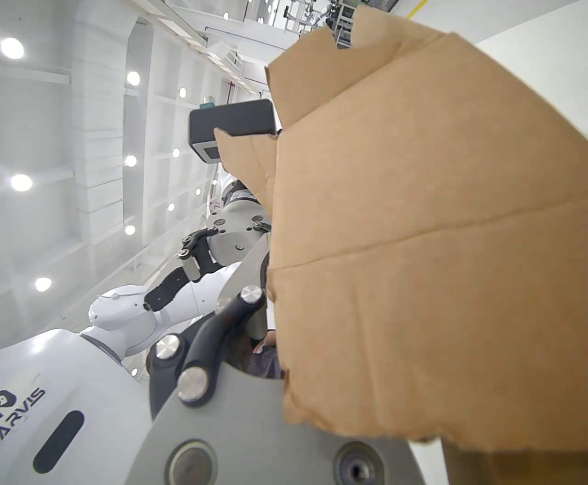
Q: is pixel x=112, y=293 nearer to camera compared to pixel x=82, y=147
A: Yes.
Q: Find the difference in distance from the camera, pixel x=147, y=78 versus pixel x=69, y=81.
A: 0.95 m.
Q: From the camera's point of view, is pixel x=160, y=368 or pixel x=199, y=297 farther away?
A: Pixel x=199, y=297.
Q: camera to pixel x=210, y=24 distance pls
A: 4.41 m.
Q: Could you tell me how far apart pixel x=112, y=293 and pixel x=69, y=81 really are?
A: 4.68 m.
